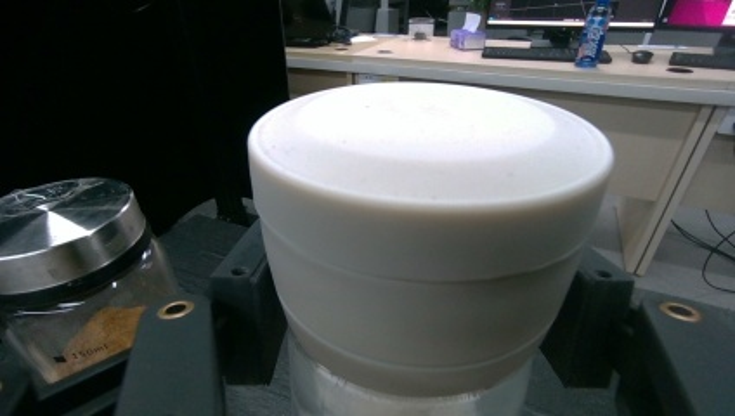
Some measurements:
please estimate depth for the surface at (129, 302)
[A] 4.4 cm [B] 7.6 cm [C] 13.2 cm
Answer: C
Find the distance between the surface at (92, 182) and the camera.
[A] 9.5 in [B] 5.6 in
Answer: B
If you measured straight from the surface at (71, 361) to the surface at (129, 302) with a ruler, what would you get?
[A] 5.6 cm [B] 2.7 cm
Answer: B
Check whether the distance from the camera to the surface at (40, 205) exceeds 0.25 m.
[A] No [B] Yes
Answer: A
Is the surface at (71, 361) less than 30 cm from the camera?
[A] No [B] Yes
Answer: B
